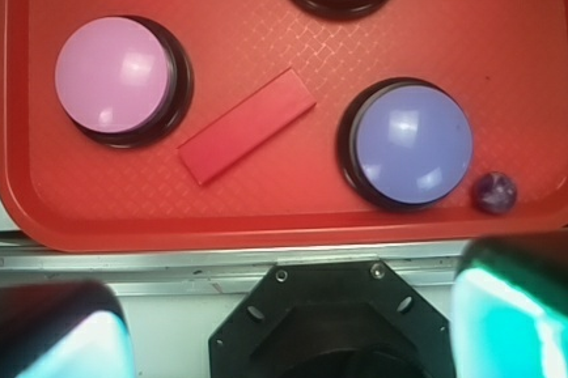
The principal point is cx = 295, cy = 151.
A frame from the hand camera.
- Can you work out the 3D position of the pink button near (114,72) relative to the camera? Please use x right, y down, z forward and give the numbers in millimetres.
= (-108, -47, 254)
